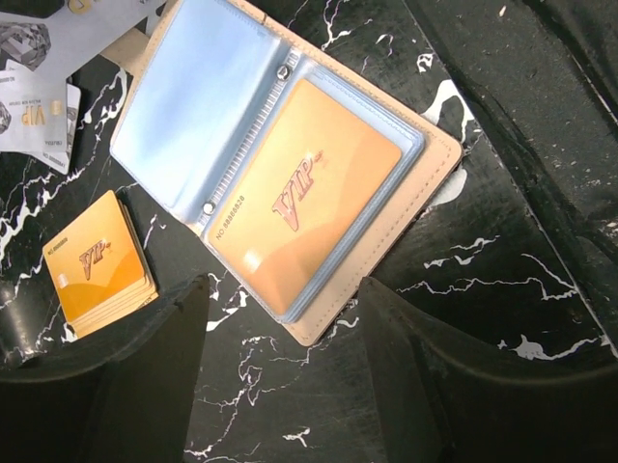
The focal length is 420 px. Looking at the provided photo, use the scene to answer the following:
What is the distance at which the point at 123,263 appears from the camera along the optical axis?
23.3 centimetres

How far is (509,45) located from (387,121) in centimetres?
4.9

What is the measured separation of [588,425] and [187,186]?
0.181 m

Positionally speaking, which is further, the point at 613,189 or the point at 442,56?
the point at 442,56

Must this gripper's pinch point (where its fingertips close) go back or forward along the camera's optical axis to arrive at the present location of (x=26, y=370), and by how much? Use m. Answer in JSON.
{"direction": "back", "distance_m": 0.085}

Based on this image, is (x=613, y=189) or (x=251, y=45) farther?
(x=251, y=45)

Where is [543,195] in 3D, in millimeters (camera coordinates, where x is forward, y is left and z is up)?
(150, -82, 13)

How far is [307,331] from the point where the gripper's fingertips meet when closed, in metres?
0.039

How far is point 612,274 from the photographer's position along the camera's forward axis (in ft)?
0.468

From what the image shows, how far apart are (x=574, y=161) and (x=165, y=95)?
0.172 metres

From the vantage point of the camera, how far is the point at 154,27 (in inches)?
8.39

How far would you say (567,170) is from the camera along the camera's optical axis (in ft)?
0.479

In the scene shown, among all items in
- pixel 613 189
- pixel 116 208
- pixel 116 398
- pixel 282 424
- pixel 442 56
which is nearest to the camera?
pixel 116 398

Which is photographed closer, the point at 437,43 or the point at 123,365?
the point at 123,365

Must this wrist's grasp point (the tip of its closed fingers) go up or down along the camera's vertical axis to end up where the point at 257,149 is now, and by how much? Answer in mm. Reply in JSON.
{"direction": "up", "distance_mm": 54}

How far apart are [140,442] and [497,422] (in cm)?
6.6

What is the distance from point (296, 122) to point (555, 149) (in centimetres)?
9.4

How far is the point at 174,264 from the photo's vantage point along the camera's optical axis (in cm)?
22.1

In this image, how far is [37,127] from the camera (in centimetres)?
26.0

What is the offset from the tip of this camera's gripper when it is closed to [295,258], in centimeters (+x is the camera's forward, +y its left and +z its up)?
(2.6, -0.4, 0.8)

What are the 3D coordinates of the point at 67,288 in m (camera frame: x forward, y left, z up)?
(0.260, 0.156, -0.037)

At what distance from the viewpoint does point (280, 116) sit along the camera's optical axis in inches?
6.81

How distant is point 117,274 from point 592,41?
0.786ft

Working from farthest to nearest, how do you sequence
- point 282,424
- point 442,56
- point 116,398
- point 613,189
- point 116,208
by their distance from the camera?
point 116,208, point 282,424, point 442,56, point 613,189, point 116,398

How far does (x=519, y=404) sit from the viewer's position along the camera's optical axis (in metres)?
0.048

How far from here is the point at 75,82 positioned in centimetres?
24.6

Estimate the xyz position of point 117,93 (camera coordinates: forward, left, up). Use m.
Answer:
(0.230, 0.108, 0.078)
